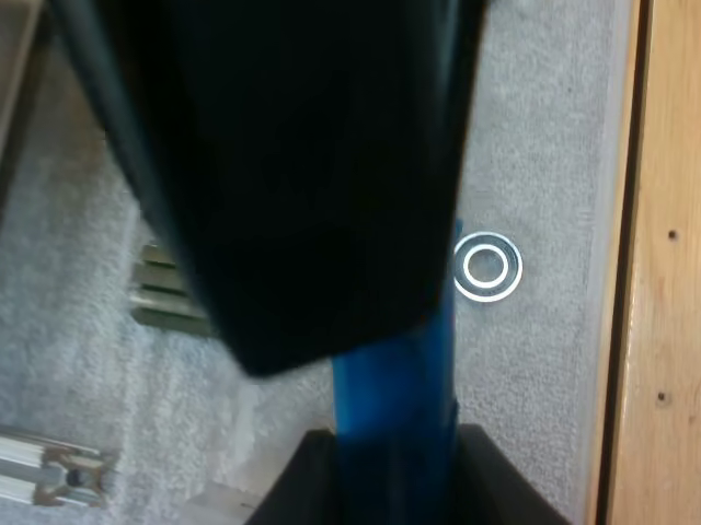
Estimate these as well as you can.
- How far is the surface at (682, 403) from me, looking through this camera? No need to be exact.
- around 27 cm
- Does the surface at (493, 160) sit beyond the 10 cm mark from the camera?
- yes
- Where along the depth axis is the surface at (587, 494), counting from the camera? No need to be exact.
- around 27 cm
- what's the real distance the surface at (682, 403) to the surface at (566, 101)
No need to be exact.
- around 14 cm
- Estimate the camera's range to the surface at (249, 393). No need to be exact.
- around 29 cm
